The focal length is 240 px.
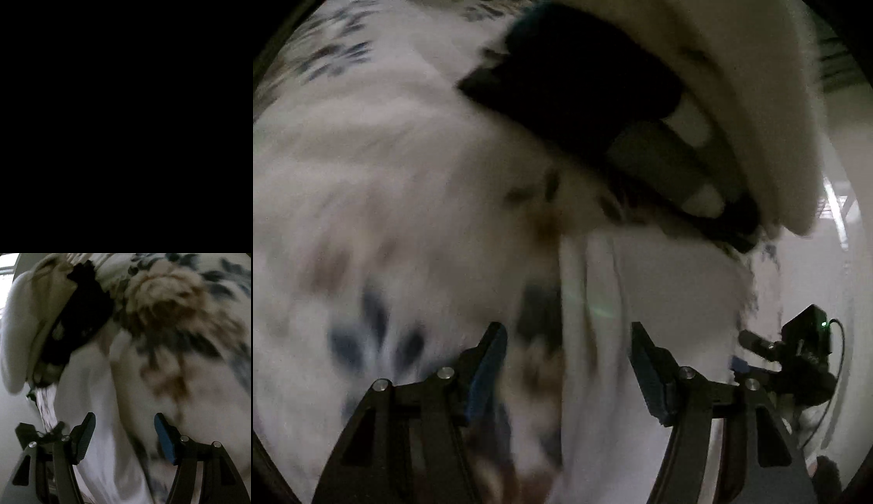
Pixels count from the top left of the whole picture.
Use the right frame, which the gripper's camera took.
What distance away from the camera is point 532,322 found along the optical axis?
0.133m

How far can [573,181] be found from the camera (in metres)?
0.168

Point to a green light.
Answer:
(824, 325)

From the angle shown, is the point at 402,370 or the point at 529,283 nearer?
the point at 402,370

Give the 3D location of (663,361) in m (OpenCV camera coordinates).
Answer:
(0.040, 0.041, 0.085)

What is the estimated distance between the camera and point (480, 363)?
8.0 centimetres

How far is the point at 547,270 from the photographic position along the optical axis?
0.145 m

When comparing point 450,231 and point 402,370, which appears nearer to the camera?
point 402,370

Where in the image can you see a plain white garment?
[660, 279]

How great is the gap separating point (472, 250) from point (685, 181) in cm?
15.8

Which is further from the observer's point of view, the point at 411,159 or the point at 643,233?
the point at 643,233

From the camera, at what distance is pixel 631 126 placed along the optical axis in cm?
12.7

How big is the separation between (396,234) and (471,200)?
0.152 feet

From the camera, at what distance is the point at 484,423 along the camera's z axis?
10.1 cm

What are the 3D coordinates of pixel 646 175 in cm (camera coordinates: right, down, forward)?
(6.3, -6.5, 16.5)

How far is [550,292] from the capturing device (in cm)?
14.4

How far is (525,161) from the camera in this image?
0.148 m

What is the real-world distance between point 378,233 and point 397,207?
0.018 meters
